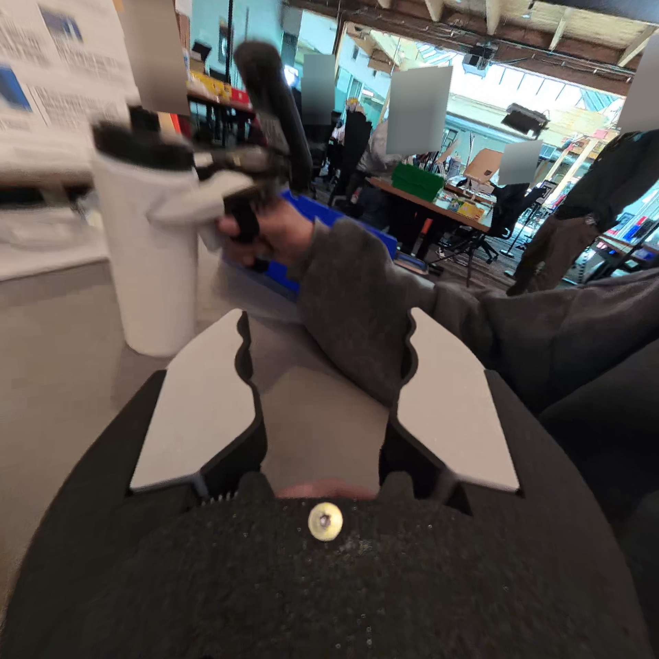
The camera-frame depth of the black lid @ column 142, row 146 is 188 millimetres.
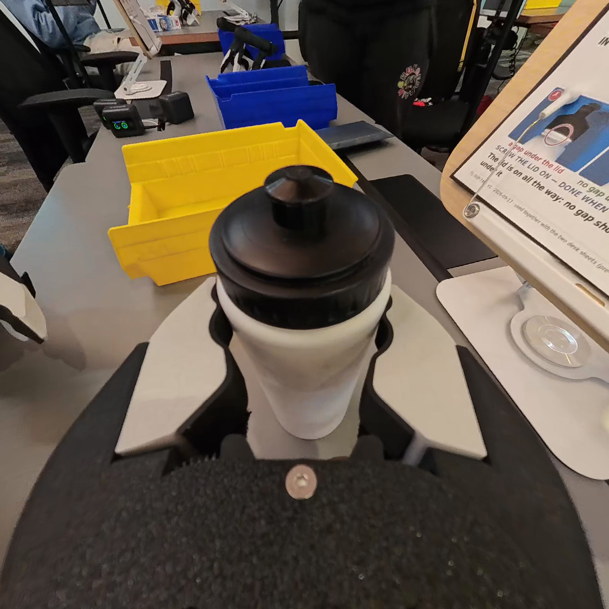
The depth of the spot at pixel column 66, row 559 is 43 millimetres.
